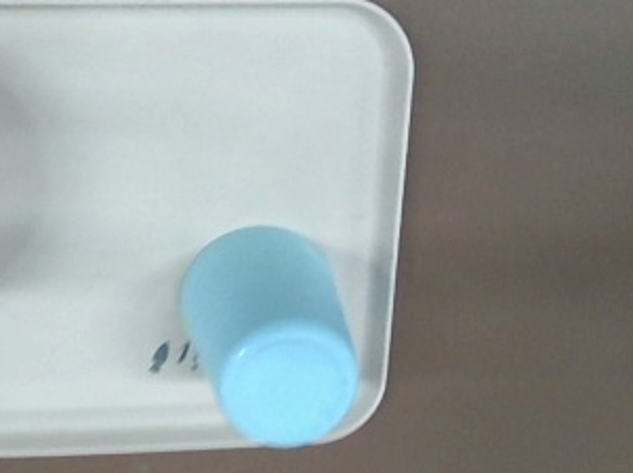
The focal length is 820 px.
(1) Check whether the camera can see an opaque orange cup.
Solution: No.
(2) Along the viewing direction, how far away is the blue cup? Roughly is fine.
Solution: Roughly 308 mm.
